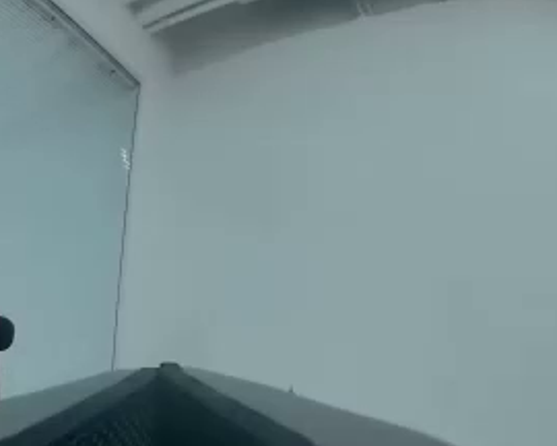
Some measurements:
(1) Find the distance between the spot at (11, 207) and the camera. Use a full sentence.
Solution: The spot at (11, 207) has a depth from the camera of 0.652 m.
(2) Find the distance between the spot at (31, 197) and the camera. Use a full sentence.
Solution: The spot at (31, 197) has a depth from the camera of 0.722 m.
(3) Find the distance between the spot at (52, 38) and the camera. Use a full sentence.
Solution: The spot at (52, 38) has a depth from the camera of 0.800 m.
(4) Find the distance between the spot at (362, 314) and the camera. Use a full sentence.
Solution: The spot at (362, 314) has a depth from the camera of 1.124 m.
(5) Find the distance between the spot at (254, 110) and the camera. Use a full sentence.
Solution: The spot at (254, 110) has a depth from the camera of 1.425 m.
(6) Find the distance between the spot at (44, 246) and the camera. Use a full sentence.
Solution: The spot at (44, 246) has a depth from the camera of 0.755 m.
